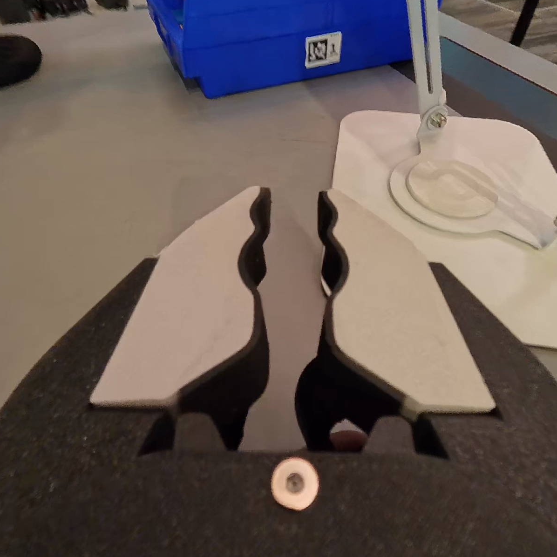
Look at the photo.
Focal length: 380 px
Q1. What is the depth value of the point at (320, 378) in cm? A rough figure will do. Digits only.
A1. 19

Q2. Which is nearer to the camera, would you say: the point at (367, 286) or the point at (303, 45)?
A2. point at (367, 286)

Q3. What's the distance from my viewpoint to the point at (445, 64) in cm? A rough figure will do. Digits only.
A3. 40

